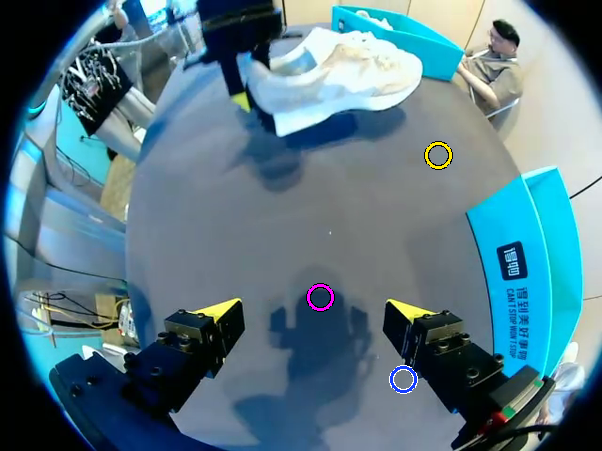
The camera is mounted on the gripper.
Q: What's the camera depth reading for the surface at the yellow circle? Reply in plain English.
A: I'd say 30.4 cm.
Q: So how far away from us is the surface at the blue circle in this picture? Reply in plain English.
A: The surface at the blue circle sits about 20.9 cm away.
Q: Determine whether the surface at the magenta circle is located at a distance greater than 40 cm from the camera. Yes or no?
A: no
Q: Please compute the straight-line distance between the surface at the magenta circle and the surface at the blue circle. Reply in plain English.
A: Straight line: 18.4 cm.
